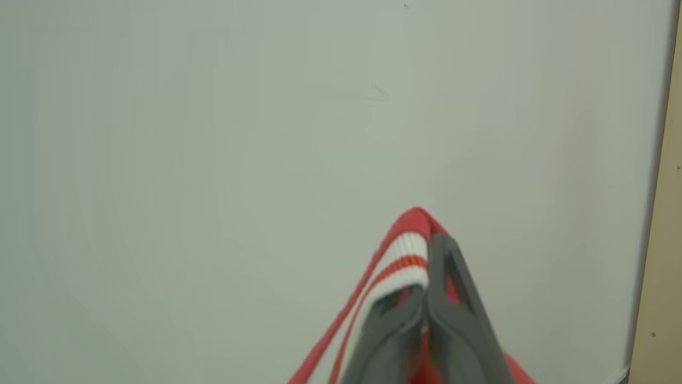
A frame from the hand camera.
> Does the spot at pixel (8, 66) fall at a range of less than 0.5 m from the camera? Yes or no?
yes
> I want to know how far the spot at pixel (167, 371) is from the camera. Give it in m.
0.330 m or so.
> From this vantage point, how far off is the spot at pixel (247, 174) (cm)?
34.3 cm or so.
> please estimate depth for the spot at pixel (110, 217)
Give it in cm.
30.0 cm or so.
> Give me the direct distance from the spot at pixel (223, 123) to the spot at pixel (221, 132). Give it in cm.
~0.6 cm
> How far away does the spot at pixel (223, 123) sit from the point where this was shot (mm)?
That's 329 mm.
